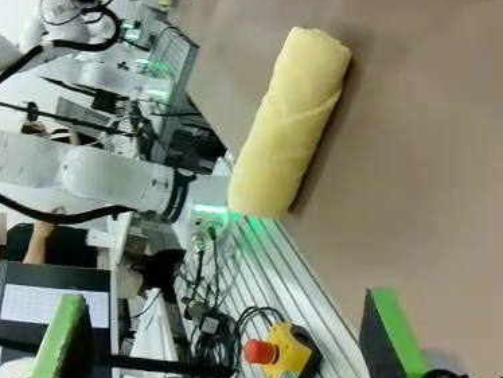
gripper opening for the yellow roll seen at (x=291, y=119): 3.0 inches.
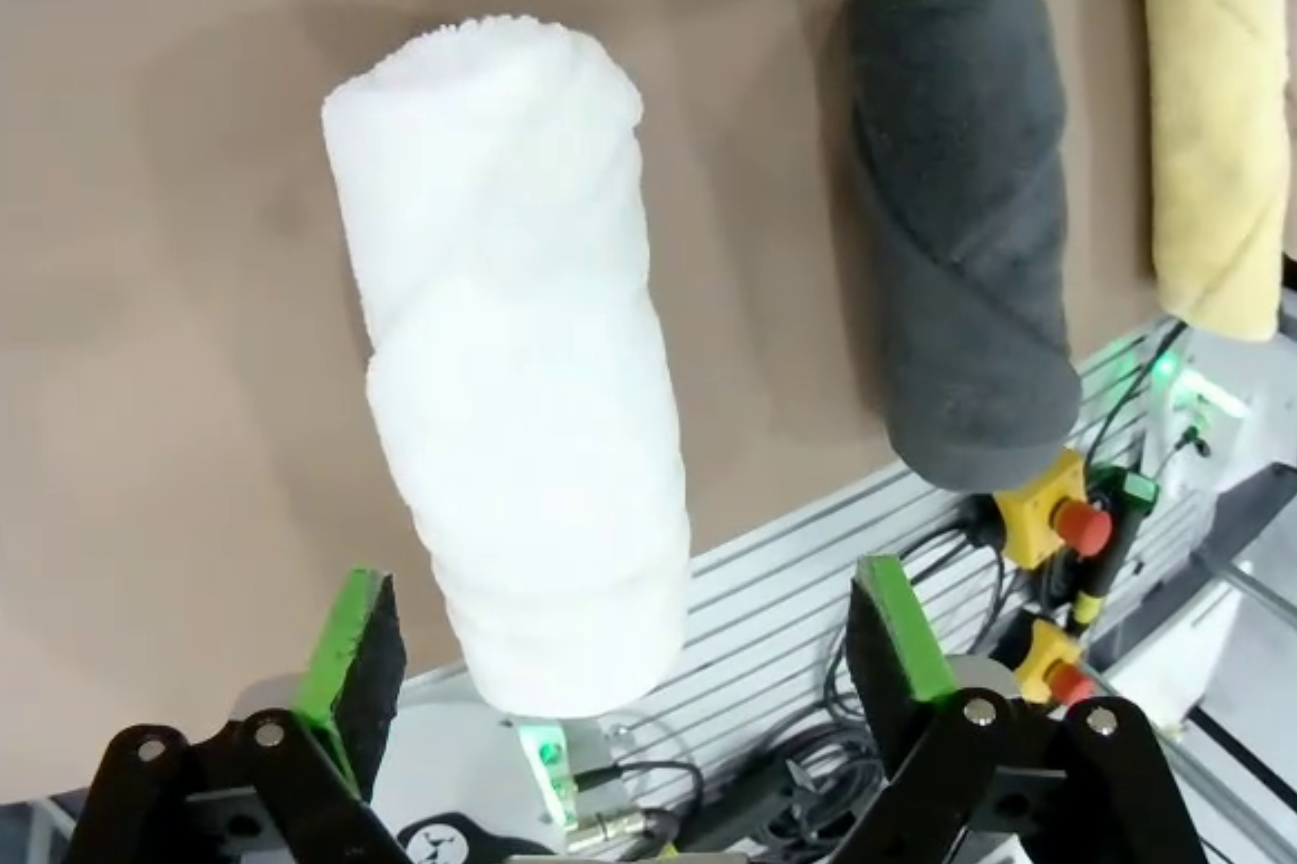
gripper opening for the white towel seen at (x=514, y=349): 3.2 inches.
